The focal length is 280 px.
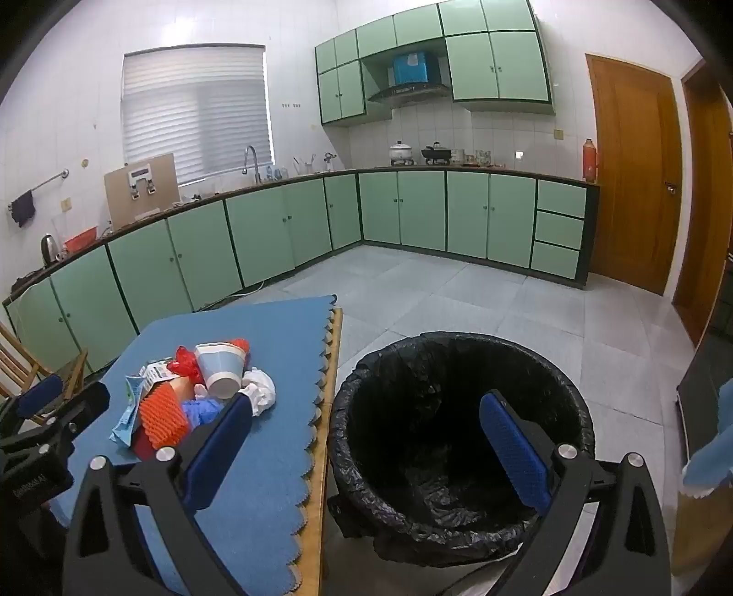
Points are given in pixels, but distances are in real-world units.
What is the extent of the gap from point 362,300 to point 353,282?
31.6 centimetres

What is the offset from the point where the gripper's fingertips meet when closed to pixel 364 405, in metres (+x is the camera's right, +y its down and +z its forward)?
(-0.005, 0.088, 0.237)

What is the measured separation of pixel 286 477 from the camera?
0.270 metres

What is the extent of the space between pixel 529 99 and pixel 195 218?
8.113ft

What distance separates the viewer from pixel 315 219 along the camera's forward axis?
2.306 m

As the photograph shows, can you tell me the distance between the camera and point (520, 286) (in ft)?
5.742

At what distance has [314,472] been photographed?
0.938ft

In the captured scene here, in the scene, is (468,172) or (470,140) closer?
(468,172)

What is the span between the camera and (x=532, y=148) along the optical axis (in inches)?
71.52

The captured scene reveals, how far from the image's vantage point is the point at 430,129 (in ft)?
7.620

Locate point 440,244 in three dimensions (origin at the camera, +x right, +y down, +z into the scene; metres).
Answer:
(0.627, -0.582, 2.299)

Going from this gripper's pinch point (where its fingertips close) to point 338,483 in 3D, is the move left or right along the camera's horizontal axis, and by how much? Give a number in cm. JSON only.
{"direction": "left", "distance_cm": 3.1}

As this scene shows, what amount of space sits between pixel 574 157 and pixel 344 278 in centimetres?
221.9

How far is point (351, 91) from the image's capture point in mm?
2176

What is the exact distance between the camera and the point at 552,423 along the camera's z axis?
0.319m

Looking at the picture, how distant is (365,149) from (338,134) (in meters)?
0.374

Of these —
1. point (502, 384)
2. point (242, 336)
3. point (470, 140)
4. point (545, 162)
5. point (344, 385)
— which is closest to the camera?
point (344, 385)

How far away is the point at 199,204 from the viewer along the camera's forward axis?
1.516 m

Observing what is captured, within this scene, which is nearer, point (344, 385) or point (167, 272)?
point (344, 385)

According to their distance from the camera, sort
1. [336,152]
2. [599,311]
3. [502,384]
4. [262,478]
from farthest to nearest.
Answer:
[336,152]
[599,311]
[502,384]
[262,478]

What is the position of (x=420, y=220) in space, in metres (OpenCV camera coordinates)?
(0.464, -0.798, 2.326)

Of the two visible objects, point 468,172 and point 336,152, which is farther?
point 336,152

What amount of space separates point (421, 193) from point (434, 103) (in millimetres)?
1070

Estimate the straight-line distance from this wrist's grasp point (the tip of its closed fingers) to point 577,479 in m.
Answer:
0.098

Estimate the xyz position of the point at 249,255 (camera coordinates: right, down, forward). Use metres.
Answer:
(-0.872, -0.424, 1.929)

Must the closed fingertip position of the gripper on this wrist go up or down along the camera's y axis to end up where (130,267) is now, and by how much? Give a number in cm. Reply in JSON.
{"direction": "up", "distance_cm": 31.8}

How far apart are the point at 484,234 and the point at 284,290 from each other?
1.585m
